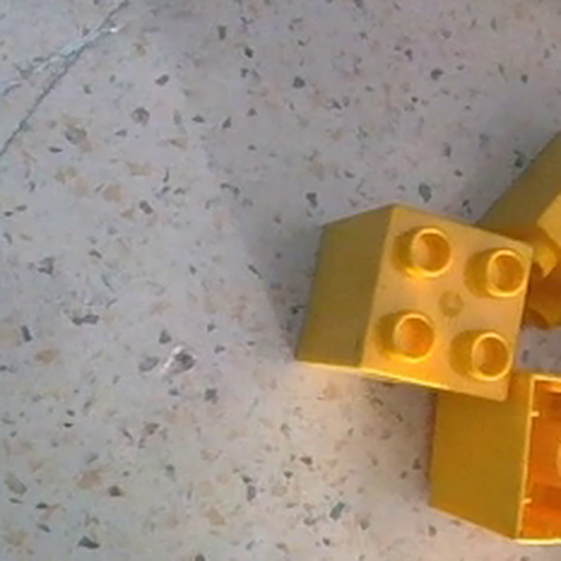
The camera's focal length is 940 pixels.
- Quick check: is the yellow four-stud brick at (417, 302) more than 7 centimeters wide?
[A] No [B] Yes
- A
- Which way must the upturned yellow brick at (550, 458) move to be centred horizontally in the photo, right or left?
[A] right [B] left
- B
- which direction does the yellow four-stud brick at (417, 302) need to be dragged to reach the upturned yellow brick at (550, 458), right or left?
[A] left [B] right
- B
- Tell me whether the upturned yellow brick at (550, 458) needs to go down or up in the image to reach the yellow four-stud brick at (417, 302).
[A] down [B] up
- B
